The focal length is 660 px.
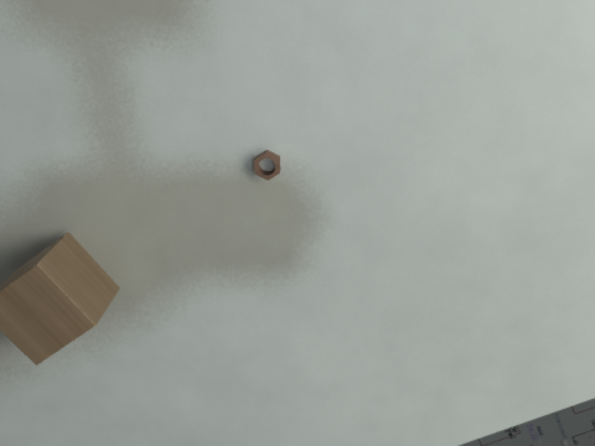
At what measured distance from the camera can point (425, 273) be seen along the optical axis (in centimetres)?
36.3

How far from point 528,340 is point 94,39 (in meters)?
0.285

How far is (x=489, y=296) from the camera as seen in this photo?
0.366 m

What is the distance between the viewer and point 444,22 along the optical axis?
31.4 centimetres

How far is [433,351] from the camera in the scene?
1.250 feet

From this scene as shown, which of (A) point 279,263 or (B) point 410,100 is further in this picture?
(A) point 279,263

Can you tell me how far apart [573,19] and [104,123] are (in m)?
0.237

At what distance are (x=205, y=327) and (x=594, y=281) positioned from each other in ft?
0.724

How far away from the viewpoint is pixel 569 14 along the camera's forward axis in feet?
1.017

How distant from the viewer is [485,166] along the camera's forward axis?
1.113ft

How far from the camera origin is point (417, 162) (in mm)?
340

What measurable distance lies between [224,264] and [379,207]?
91mm

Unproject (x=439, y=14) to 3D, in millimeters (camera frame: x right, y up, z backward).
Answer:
(68, 100, -313)

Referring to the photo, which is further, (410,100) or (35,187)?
(35,187)

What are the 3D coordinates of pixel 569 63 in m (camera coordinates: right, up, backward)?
(0.133, 0.078, -0.318)

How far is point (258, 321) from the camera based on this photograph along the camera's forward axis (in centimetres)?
37.9
